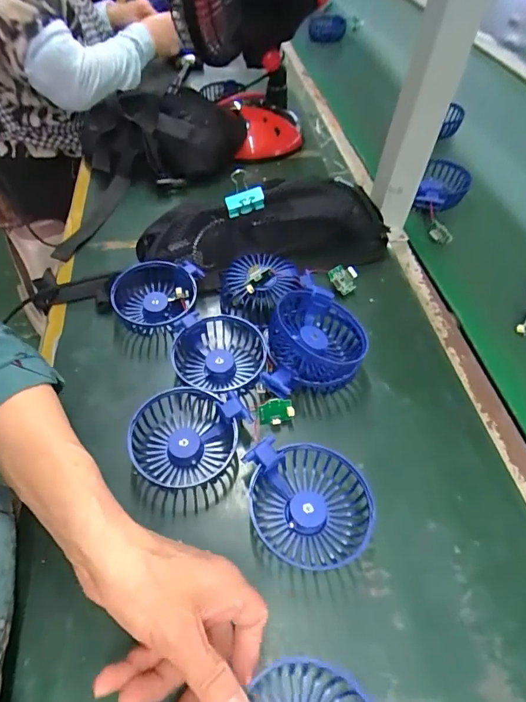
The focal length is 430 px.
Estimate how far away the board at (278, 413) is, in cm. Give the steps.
Edge pixels: (256, 412), (295, 412)
Real span ≈ 3.4 cm
Span in the image = 295 − 256 = 39 px
Distance from the camera = focal length × real span ÷ span in the image = 430 × 3.4 ÷ 39 = 37.5 cm
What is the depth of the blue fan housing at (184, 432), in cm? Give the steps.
Edge pixels: (127, 437), (239, 437)
Real span ≈ 9.6 cm
Span in the image = 239 − 127 = 112 px
Distance from the camera = focal length × real span ÷ span in the image = 430 × 9.6 ÷ 112 = 36.9 cm
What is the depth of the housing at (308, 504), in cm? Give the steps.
Edge pixels: (308, 442), (308, 571)
Real span ≈ 9.8 cm
Span in the image = 571 − 442 = 129 px
Distance from the camera = focal length × real span ÷ span in the image = 430 × 9.8 ÷ 129 = 32.7 cm
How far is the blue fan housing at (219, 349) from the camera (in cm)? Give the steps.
Edge pixels: (170, 353), (268, 353)
Real span ≈ 9.7 cm
Span in the image = 268 − 170 = 98 px
Distance from the camera = focal length × real span ÷ span in the image = 430 × 9.7 ÷ 98 = 42.6 cm
